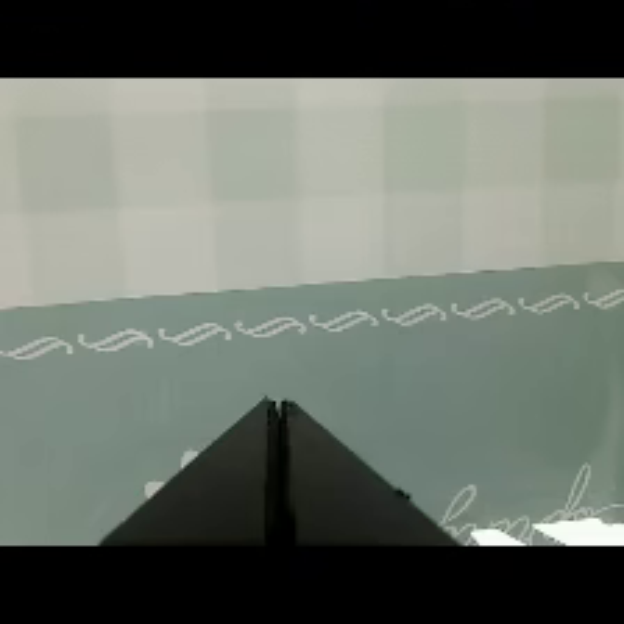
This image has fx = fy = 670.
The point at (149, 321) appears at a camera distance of 29.5 centimeters.
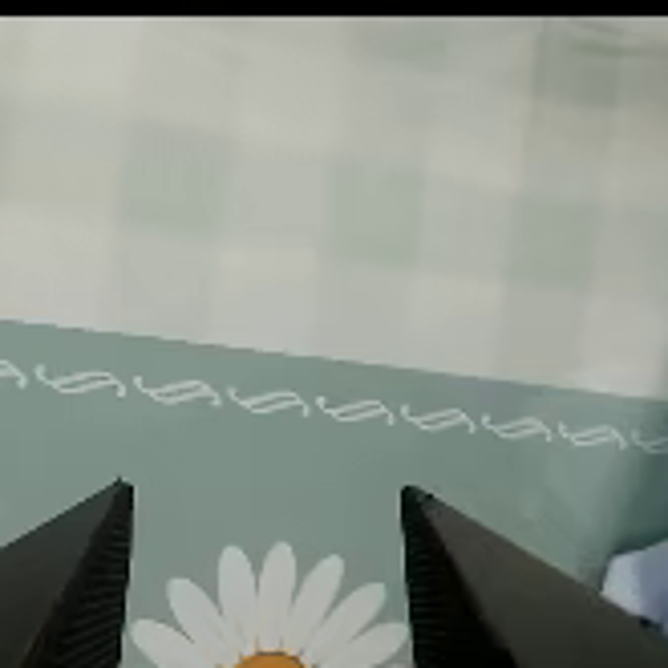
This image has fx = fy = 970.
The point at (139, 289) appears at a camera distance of 34.2 centimeters.
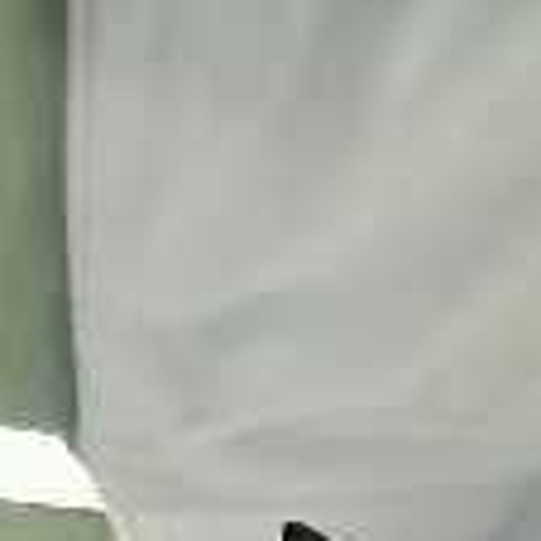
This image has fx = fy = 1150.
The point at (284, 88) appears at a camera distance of 26.1 centimeters.
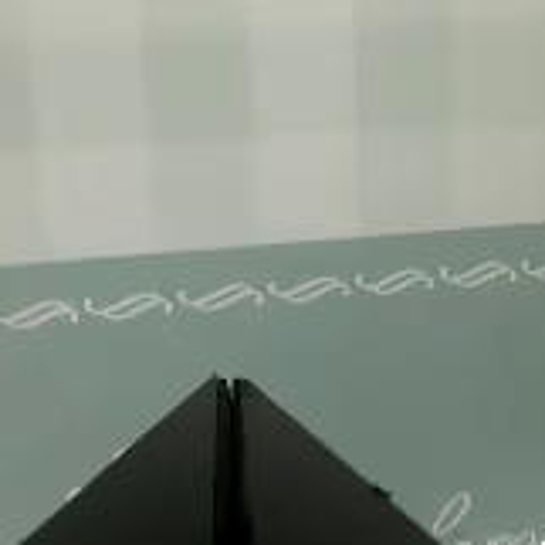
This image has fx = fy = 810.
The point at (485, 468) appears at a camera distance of 33.8 centimeters.
